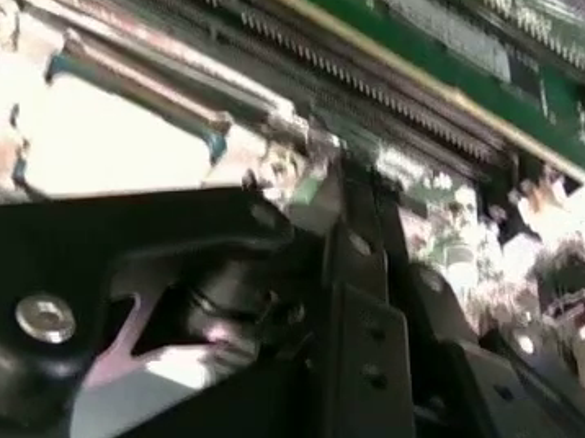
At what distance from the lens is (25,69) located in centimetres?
14.4

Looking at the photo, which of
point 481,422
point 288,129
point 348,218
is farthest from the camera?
point 288,129

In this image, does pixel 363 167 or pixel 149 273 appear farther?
pixel 363 167

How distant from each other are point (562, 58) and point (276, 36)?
5.8cm

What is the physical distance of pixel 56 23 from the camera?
0.136m

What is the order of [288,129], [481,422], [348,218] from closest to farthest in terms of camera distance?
[481,422] < [348,218] < [288,129]

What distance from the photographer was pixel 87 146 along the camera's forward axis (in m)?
0.157

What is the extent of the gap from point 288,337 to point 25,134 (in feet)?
0.310

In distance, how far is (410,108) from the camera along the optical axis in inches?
5.54

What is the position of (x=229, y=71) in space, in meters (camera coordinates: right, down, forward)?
(-0.013, -0.032, 0.141)

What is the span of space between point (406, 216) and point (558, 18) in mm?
58

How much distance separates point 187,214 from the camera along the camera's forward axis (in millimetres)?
104

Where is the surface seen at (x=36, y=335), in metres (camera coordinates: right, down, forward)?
(-0.028, 0.013, 0.070)

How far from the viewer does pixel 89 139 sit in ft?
0.508

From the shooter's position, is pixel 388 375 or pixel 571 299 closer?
pixel 388 375

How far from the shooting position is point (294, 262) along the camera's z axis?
114mm

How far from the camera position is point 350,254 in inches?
4.53

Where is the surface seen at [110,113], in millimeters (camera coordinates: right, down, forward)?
(-41, -24, 148)

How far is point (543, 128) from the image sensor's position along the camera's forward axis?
11.0 centimetres

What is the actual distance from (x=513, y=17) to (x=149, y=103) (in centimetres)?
7.9

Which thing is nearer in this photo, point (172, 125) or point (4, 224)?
point (4, 224)

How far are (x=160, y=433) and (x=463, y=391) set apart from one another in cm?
4.2
